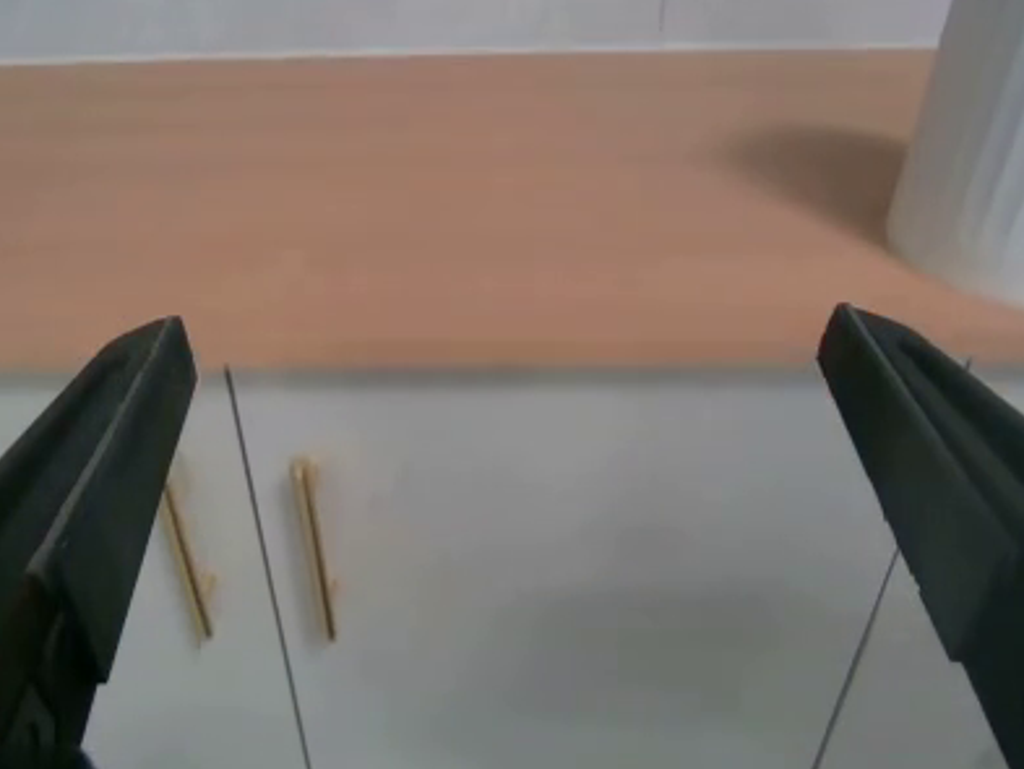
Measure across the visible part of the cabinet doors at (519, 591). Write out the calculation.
Real size ≈ 38.4 cm
Endpoints: (291, 593), (875, 590)
Size in pixels = √((875 − 291)² + (593 − 590)²) = 584 px
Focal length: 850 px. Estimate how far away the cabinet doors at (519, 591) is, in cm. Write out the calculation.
Distance from the camera = focal length × real size / size in pixels = 850 × 38.4 / 584 = 55.9 cm
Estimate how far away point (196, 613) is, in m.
0.518
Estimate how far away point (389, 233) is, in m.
0.518
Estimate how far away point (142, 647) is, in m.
0.581
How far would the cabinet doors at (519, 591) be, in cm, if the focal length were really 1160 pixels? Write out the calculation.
Distance from the camera = focal length × real size / size in pixels = 1160 × 38.4 / 584 = 76.3 cm
